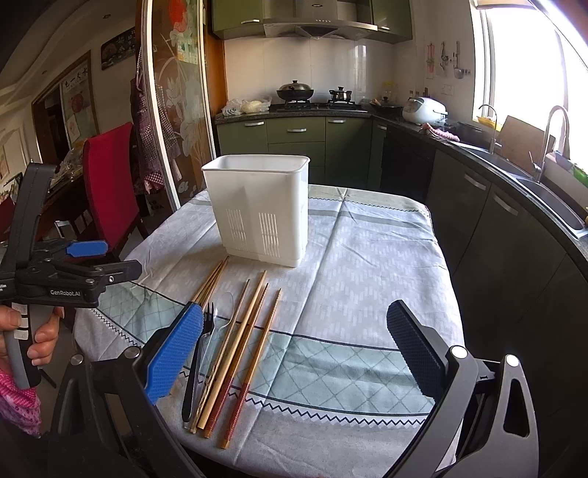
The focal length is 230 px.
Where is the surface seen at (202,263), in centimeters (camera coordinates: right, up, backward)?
(-15.3, -3.5, -36.6)

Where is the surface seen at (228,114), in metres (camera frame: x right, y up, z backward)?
(-0.552, 1.112, -1.676)

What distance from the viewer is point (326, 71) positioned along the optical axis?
173.8cm

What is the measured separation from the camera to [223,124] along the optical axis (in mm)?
1566

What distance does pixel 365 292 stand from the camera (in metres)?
0.30

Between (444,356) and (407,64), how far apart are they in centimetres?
248.4

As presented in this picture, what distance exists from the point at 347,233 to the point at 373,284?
12.6 cm

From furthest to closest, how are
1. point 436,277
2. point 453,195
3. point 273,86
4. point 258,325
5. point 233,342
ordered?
point 273,86, point 453,195, point 436,277, point 258,325, point 233,342

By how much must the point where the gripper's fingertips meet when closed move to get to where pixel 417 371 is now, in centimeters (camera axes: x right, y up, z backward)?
(5.1, -1.7, 5.7)

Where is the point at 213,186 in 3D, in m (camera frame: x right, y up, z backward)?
(-0.109, 0.078, -0.294)

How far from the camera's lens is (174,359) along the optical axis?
3.02 inches

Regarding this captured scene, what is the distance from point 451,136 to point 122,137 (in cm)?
173.1

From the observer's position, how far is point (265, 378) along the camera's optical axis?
215 mm

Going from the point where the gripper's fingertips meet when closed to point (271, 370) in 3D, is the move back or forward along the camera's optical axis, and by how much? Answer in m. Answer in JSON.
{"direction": "forward", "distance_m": 0.093}

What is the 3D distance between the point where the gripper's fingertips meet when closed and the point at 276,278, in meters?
0.21

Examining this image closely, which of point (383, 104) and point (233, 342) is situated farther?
point (383, 104)

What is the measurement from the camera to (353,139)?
1.69m

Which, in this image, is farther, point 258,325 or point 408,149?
point 408,149

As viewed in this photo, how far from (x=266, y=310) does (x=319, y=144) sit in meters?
1.71

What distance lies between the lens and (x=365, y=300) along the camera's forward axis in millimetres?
292

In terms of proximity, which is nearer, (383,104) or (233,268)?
(233,268)

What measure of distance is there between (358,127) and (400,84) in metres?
0.82

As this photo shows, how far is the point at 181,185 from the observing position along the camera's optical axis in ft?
3.55

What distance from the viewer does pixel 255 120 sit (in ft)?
5.16

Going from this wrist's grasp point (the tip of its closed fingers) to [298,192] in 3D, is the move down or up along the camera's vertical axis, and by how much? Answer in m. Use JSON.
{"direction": "up", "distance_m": 0.098}

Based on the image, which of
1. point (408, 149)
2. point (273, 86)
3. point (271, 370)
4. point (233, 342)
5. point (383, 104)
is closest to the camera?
point (271, 370)

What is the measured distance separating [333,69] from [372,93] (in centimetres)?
47.2
